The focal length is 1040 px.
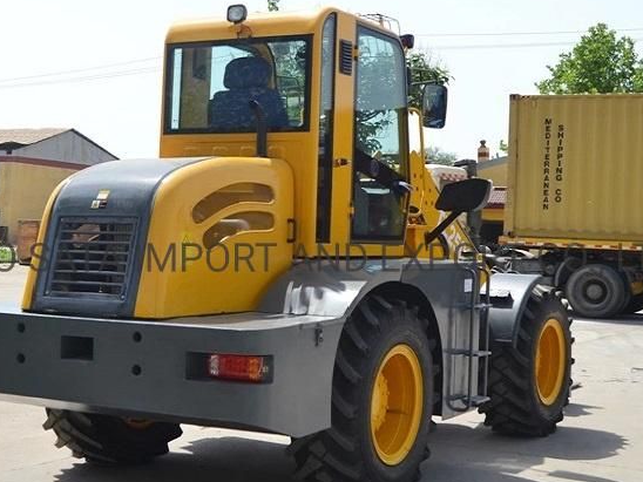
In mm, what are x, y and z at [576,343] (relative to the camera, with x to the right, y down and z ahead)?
(3815, 1530, 15788)

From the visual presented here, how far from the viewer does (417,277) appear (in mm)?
6525

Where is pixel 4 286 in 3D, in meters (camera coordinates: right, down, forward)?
(-6.90, 0.99, 22.33)

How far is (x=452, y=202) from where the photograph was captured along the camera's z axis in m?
6.80

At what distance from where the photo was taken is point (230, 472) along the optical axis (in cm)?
695

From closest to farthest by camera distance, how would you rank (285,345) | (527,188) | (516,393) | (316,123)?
(285,345) < (316,123) < (516,393) < (527,188)

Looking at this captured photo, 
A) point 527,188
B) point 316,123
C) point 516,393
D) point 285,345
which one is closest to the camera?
point 285,345

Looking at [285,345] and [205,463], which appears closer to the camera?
[285,345]

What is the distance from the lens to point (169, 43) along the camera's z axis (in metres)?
6.82

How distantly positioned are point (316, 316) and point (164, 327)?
2.87ft

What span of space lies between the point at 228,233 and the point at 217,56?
55.5 inches

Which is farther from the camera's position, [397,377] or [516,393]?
[516,393]

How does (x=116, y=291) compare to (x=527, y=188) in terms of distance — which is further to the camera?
(x=527, y=188)

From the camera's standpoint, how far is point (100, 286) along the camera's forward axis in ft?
18.2

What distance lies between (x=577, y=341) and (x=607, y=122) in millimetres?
5553

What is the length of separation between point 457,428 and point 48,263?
4.32m

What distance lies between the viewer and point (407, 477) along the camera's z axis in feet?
20.2

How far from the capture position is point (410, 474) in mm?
6192

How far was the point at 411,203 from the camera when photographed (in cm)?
728

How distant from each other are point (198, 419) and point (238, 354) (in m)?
0.40

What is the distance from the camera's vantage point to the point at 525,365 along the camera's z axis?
7.98m

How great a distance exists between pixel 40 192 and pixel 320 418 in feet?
141

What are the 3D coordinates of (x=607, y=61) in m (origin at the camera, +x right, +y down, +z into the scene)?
(11.23, -7.07, 41.80)
